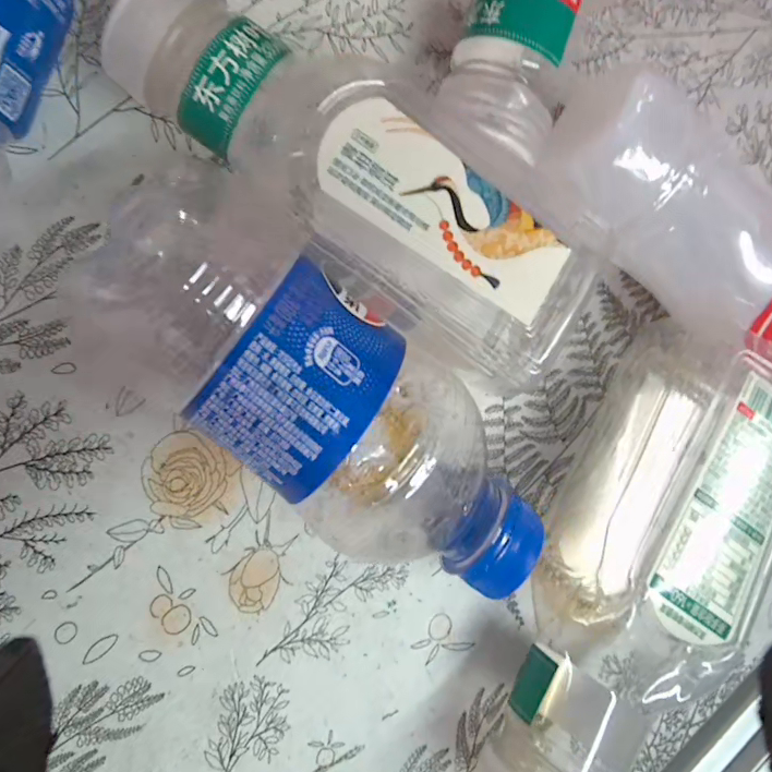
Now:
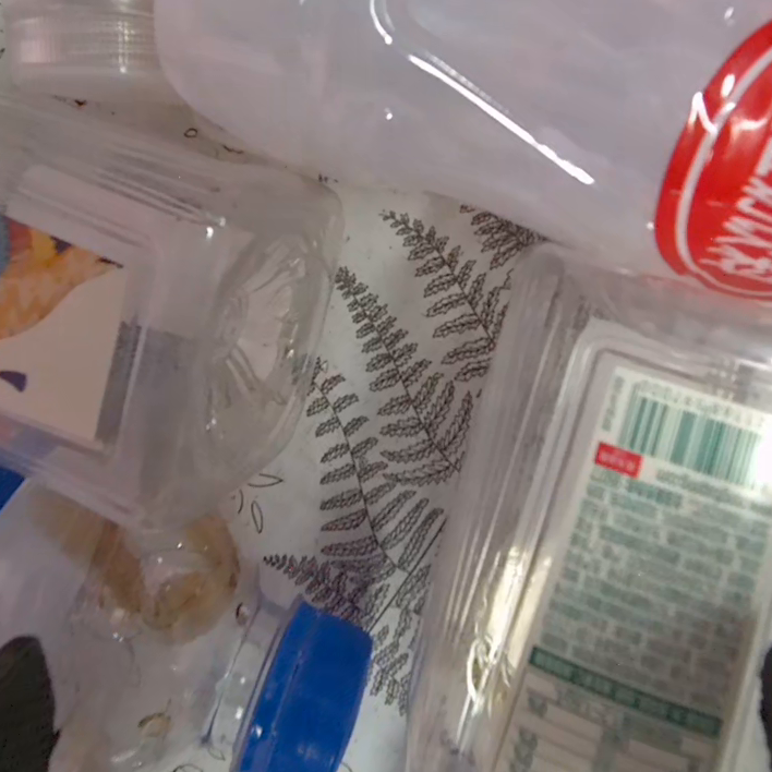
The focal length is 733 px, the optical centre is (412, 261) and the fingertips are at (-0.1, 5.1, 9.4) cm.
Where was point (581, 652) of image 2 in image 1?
[718, 494]
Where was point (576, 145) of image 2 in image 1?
[732, 281]
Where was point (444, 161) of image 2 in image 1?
[675, 264]
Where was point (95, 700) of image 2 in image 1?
[432, 480]
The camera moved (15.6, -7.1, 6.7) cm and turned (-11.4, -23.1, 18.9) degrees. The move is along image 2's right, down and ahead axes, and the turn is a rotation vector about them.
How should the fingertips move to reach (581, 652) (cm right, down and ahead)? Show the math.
Same point in image 1: (718, 494)
Lens distortion: small
Without the rotation = (718, 494) rotated by (11.4, 23.1, -18.9) degrees = (1199, 191)
Disparity in x = 1199 - 581 = 618 px
Pixels from centre = 1199 - 412 = 787 px
Depth = (focal length × move right - pixels from centre × move ahead) / disparity = (733 × 15.6 - 787 × 6.7) / 618 = (11434.8 - 5272.9) / 618 = 6161.9 / 618 = 10.0 cm
Right of the camera ≈ 2.3 cm
Down from the camera ≈ 4.9 cm
Offset = (right, down, depth) - fingertips = (2.3, 4.9, 10.0) - (-0.1, 5.1, 9.4) = (2.4, -0.2, 0.6) cm
Between the fingers? maybe
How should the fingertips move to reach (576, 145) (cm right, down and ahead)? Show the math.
Same point in image 1: (732, 281)
Lens distortion: small
Without the rotation = (732, 281) rotated by (11.4, 23.1, -18.9) degrees = (1160, -91)
Disparity in x = 1160 - 576 = 584 px
Pixels from centre = 1160 - 412 = 748 px
Depth = (focal length × move right - pixels from centre × move ahead) / disparity = (733 × 15.6 - 748 × 6.7) / 584 = (11434.8 - 5011.6) / 584 = 6423.2 / 584 = 11.0 cm
Right of the camera = (x - centre x) × depth / focal length = (576 - 412) × 11.0 / 733 = 2.5 cm
Down from the camera = (y - centre y) × depth / focal length = (145 - 261) × 11.0 / 733 = -1.7 cm
Offset = (right, down, depth) - fingertips = (2.5, -1.7, 11.0) - (-0.1, 5.1, 9.4) = (2.6, -6.8, 1.6) cm
Between the fingers? no
